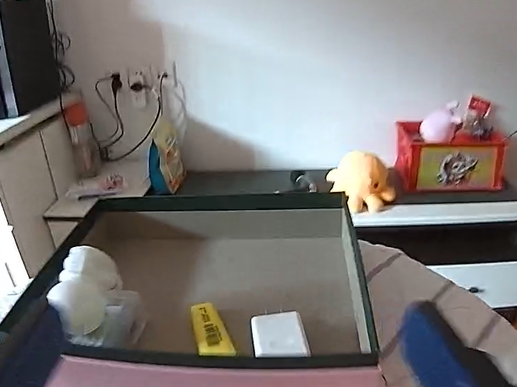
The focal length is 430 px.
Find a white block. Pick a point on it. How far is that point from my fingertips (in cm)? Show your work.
Where the fingertips would meet: at (234, 307), depth ≈ 12.9 cm
White block: at (276, 335), depth ≈ 30.2 cm
Forward = object depth − fingertip depth = 30.2 − 12.9 = 17.3 cm
Right of the fingertips ≈ 3.2 cm
Down from the fingertips ≈ 7.1 cm
Straight-line distance = √(forward² + right² + down²) = √(17.3² + 3.2² + 7.1²) = 19.0 cm
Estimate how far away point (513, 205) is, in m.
1.05
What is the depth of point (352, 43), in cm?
124.7
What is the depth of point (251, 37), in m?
1.29
